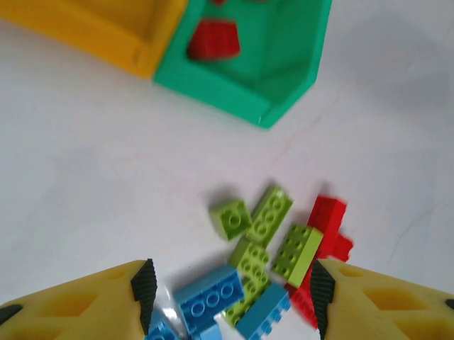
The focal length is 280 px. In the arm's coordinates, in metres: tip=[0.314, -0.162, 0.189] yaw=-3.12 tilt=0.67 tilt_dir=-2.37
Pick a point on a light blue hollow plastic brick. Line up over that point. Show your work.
Light blue hollow plastic brick: at (161, 325)
Where the gripper would land: (132, 207)
Offset right in the image: about 0.019 m
Offset up in the image: about -0.101 m
Image right, in the arm's axes = (cos(yaw), sin(yaw)) = (cos(-3.12), sin(-3.12)) = (-1.000, -0.022)
Image up, in the arm's axes = (-sin(yaw), cos(yaw)) = (0.022, -1.000)
Move = offset right * image right + offset up * image up = 0.019 * (-1.000, -0.022) + (-0.101) * (0.022, -1.000) = (-0.021, 0.101) m
Target = tip + move = (0.314, -0.162) + (-0.021, 0.101) = (0.293, -0.061) m
Distance to move = sqrt((-0.021)^2 + 0.101^2) = 0.103 m
Lined up to begin with (within 0.02 m)? 0.103 >= 0.02, so no
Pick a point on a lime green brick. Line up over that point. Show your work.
Lime green brick: at (230, 216)
Where the gripper would land: (132, 207)
Offset right in the image: about 0.087 m
Offset up in the image: about -0.013 m
Image right, in the arm's axes = (cos(yaw), sin(yaw)) = (cos(-3.12), sin(-3.12)) = (-1.000, -0.022)
Image up, in the arm's axes = (-sin(yaw), cos(yaw)) = (0.022, -1.000)
Move = offset right * image right + offset up * image up = 0.087 * (-1.000, -0.022) + (-0.013) * (0.022, -1.000) = (-0.087, 0.011) m
Target = tip + move = (0.314, -0.162) + (-0.087, 0.011) = (0.227, -0.151) m
Distance to move = sqrt((-0.087)^2 + 0.011^2) = 0.088 m
Lined up to begin with (within 0.02 m)? 0.088 >= 0.02, so no
